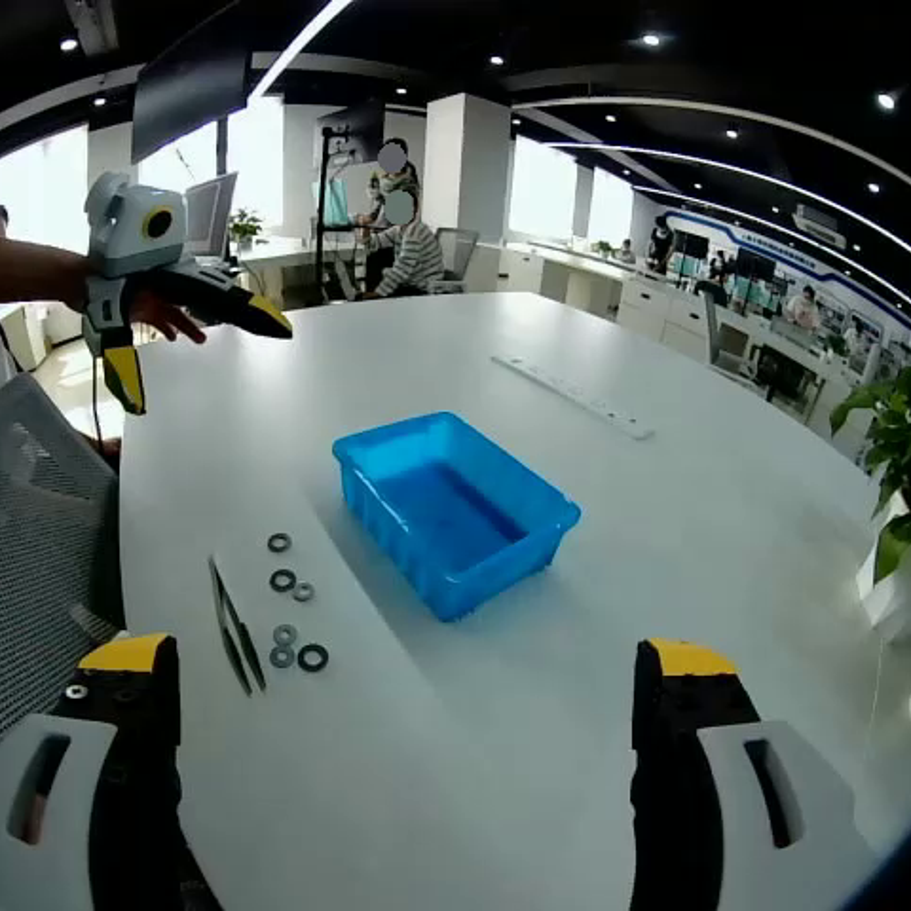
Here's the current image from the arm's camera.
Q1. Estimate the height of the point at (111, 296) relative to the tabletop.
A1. Around 192 mm

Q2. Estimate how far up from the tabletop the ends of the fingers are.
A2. Around 105 mm

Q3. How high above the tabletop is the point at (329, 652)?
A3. Around 0 mm

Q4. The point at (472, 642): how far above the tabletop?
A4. Around 0 mm

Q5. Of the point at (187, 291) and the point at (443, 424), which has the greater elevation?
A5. The point at (187, 291)

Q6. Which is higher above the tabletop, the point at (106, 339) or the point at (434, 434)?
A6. The point at (106, 339)

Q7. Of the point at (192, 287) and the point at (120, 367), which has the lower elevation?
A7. The point at (120, 367)

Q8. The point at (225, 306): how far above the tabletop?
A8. Around 161 mm

